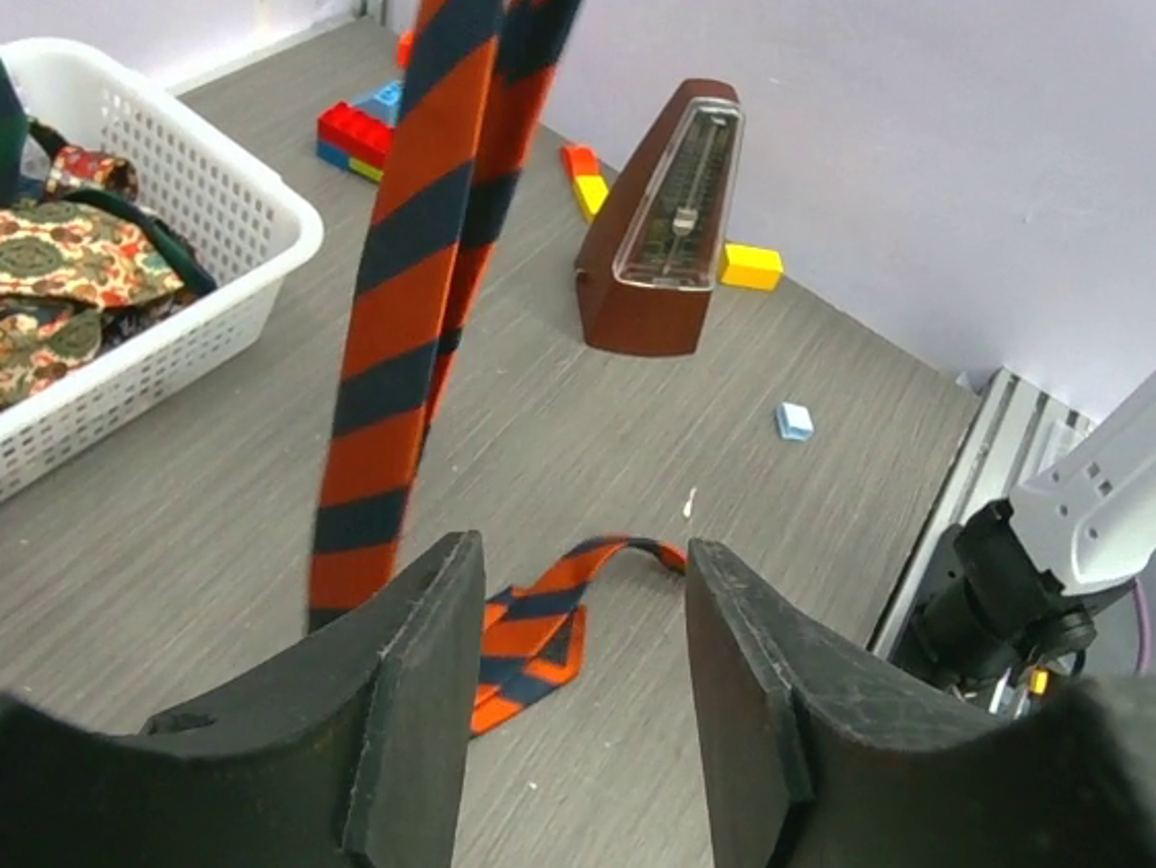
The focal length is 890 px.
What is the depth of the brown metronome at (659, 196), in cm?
65.2
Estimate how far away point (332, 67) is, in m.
0.833
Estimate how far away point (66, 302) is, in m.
0.520
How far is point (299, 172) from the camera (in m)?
0.733
